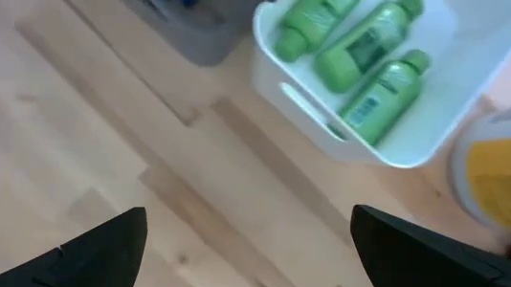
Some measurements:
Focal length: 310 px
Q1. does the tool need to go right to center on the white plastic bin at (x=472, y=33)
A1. yes

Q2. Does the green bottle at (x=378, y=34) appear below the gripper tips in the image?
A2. no

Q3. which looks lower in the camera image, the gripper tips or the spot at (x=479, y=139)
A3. the gripper tips

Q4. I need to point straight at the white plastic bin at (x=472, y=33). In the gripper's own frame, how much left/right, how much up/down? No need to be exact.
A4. right: 20 cm; up: 7 cm

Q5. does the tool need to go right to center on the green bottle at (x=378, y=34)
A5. yes

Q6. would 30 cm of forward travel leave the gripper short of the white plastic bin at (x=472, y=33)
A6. no

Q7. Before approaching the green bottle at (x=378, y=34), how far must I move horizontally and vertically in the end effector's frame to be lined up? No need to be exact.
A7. right: 11 cm; up: 7 cm

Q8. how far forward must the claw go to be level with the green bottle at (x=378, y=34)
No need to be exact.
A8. about 17 cm

